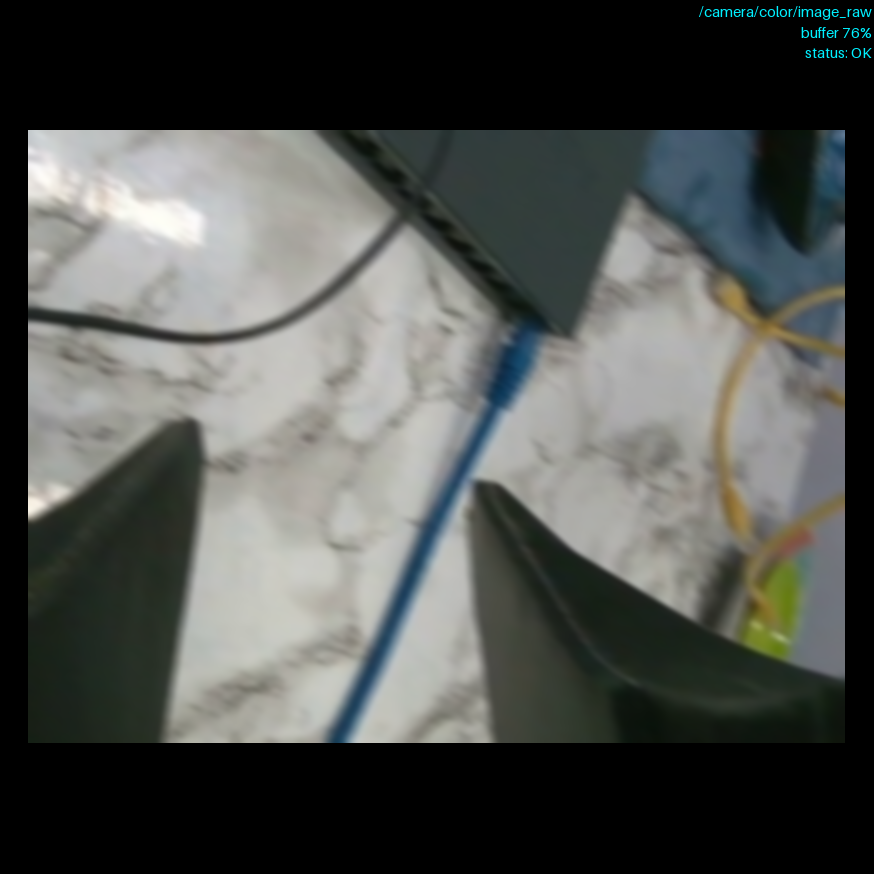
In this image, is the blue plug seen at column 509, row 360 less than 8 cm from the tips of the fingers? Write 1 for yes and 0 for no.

0

